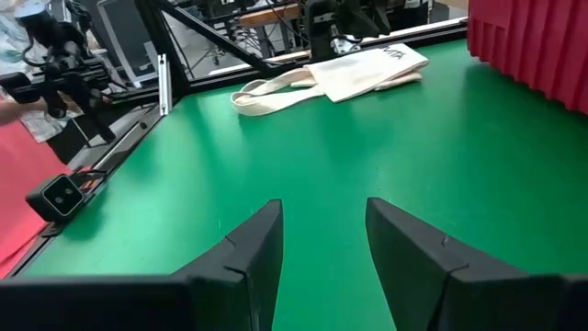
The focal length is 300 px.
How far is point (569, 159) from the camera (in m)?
0.30
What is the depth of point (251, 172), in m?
0.41
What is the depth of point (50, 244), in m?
0.37
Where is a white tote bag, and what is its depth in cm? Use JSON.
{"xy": [364, 72], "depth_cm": 57.0}
